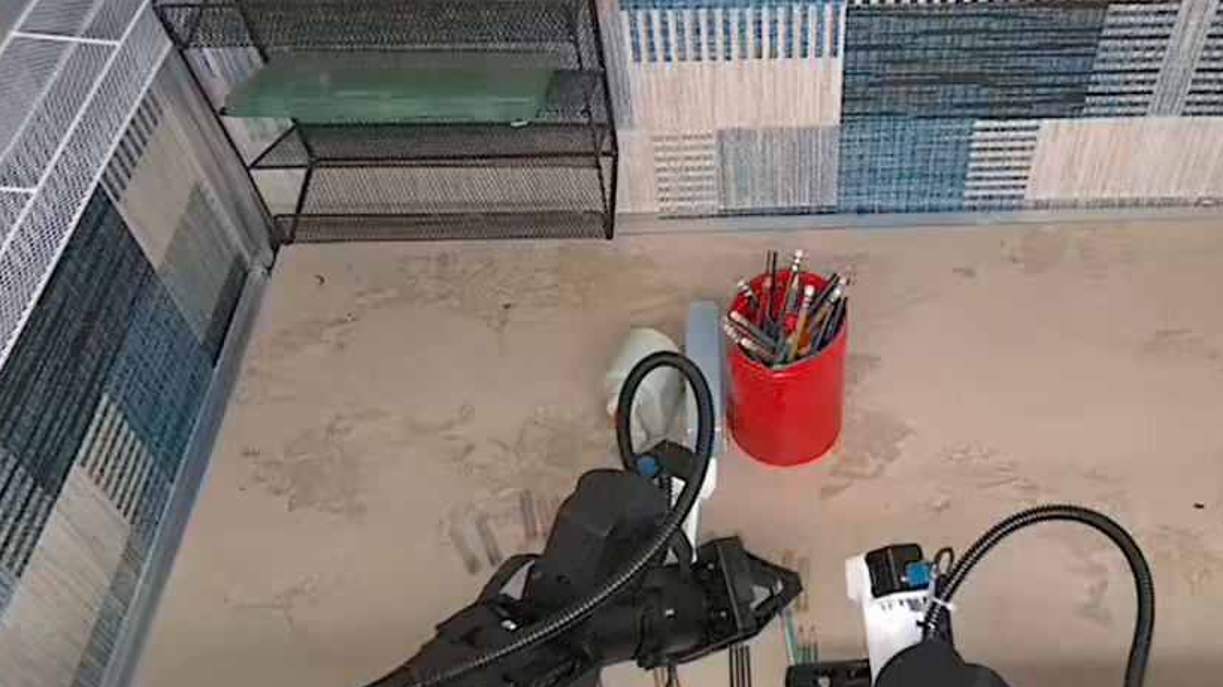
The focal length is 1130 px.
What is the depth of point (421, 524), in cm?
101.1
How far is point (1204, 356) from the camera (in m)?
1.119
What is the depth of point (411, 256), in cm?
121.4
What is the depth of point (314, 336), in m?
1.144
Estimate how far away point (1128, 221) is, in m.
1.248
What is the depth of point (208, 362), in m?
1.167
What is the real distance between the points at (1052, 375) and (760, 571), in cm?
42.7
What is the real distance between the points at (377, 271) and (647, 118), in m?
0.330
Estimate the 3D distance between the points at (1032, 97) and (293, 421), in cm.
79.9
